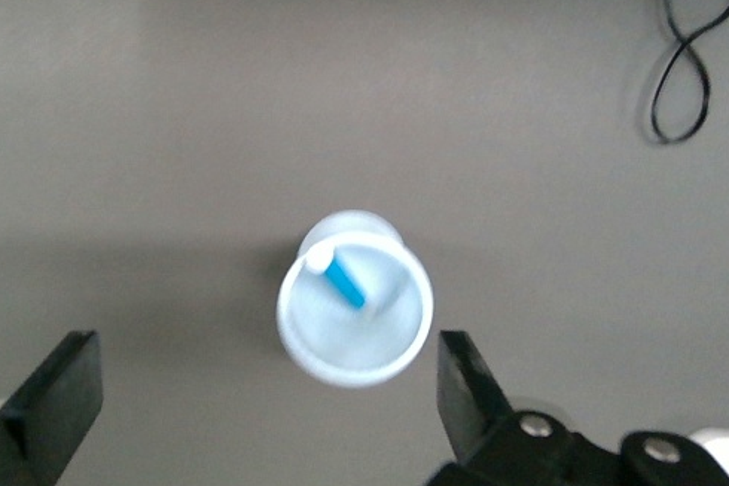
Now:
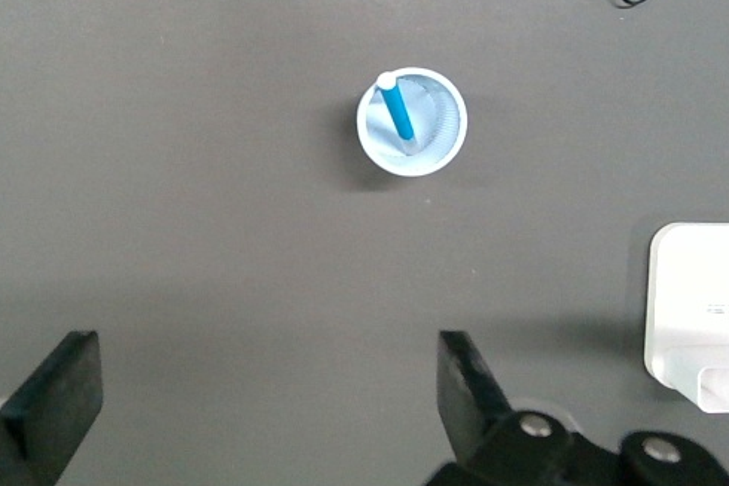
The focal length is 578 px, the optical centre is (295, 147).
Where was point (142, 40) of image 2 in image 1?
[24, 142]
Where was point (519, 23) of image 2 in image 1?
[520, 155]
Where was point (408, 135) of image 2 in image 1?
[356, 310]
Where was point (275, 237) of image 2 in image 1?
[182, 409]
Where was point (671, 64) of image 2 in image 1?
[718, 223]
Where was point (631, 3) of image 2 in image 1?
[669, 140]
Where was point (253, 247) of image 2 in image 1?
[152, 420]
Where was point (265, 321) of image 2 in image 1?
out of view
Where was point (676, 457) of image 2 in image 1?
on the gripper
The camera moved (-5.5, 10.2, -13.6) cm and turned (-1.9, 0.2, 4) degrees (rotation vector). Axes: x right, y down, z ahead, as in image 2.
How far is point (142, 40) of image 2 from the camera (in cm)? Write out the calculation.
Same point in image 1: (24, 142)
Lens distortion: small
Corrected for the turn = (24, 142) rotated by (1.9, -0.2, -4) degrees = (21, 142)
Parallax in x = 21 − 142 = -121 px
Pixels from centre = 21 − 295 = -274 px
Depth = (focal length × move right − pixels from centre × move ahead) / parallax = (578 × (-5.5) − (-274) × (-13.6)) / (-121) = (-3179 − 3726.4) / (-121) = -6905.4 / (-121) = 57.1 cm
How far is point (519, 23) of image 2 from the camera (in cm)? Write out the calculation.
Same point in image 1: (520, 155)
Lens distortion: small
Corrected for the turn = (520, 155) rotated by (1.9, -0.2, -4) degrees = (517, 120)
Parallax in y = 120 − 23 = 97 px
Pixels from centre = 120 − 147 = -27 px
Depth = (focal length × move down − pixels from centre × move ahead) / parallax = (578 × 10.2 − (-27) × (-13.6)) / 97 = (5895.6 − 367.2) / 97 = 5528.4 / 97 = 57.0 cm
